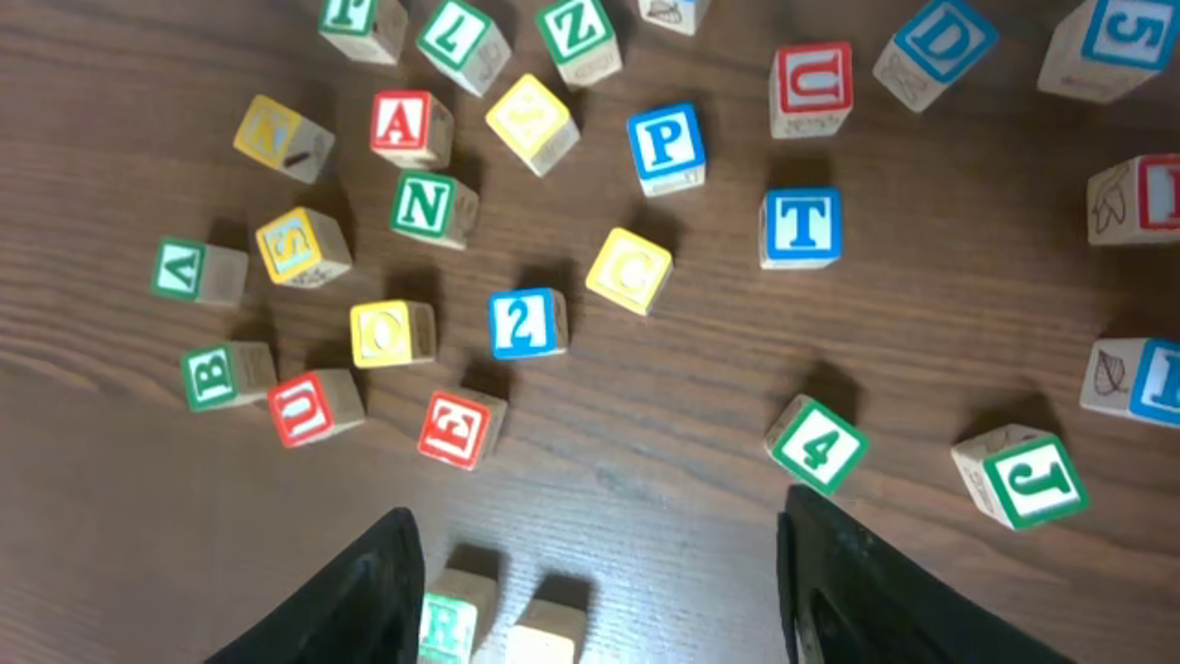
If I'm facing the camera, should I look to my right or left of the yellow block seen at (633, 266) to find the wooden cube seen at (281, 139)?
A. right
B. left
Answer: A. right
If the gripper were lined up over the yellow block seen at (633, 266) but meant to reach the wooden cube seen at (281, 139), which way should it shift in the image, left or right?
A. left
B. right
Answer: A. left
